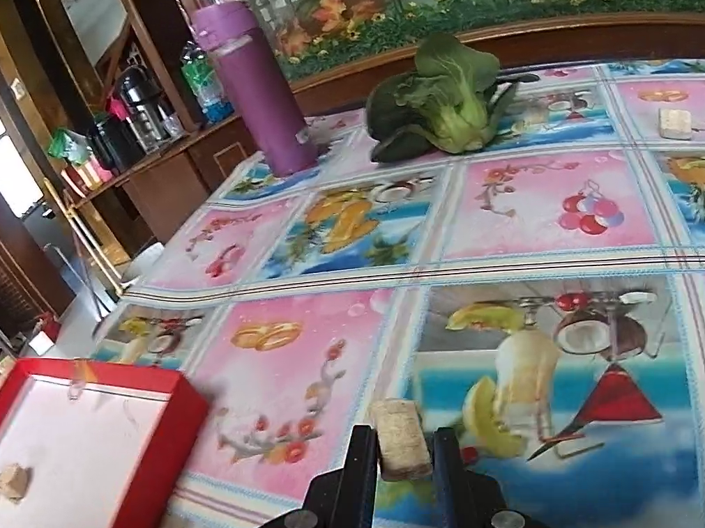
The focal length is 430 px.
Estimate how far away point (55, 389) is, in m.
0.278
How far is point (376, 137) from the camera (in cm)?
35.0
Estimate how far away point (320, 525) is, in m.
0.077
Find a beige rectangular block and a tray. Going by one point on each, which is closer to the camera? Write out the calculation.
Beige rectangular block: pixel (400, 439), depth ≈ 11.9 cm
Tray: pixel (61, 376), depth ≈ 26.9 cm
Depths: 11.9 < 26.9
Answer: beige rectangular block
